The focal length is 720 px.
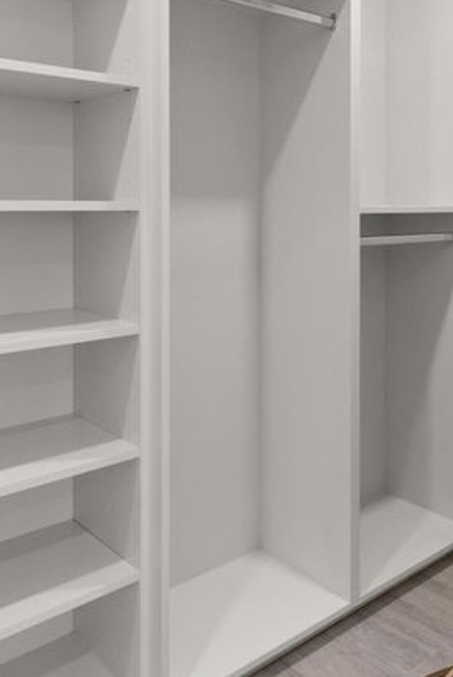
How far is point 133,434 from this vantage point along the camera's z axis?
5.97 feet

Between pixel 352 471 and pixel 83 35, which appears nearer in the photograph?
pixel 83 35

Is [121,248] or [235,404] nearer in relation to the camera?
[121,248]

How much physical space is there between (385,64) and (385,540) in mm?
1788

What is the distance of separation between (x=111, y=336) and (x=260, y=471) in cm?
111

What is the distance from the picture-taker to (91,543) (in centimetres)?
204

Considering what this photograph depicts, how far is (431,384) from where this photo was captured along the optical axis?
2819mm

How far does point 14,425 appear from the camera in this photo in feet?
6.52

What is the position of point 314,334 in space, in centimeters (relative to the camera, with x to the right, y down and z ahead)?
(28, -2, 231)

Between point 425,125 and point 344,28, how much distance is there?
2.48ft

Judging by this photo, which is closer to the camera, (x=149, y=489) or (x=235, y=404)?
(x=149, y=489)

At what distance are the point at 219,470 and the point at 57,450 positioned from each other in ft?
2.67

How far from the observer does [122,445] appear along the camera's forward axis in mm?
1826

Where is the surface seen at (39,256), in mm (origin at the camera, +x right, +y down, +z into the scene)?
(-489, -226, 1938)

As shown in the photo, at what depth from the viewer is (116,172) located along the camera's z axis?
1756mm

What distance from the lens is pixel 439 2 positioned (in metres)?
2.48

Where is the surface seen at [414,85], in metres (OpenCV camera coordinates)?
(0.73, -0.98, 2.64)

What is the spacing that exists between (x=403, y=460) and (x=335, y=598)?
0.79 metres

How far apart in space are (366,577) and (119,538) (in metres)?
0.92

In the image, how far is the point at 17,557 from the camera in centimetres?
198

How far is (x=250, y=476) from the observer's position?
2618 millimetres
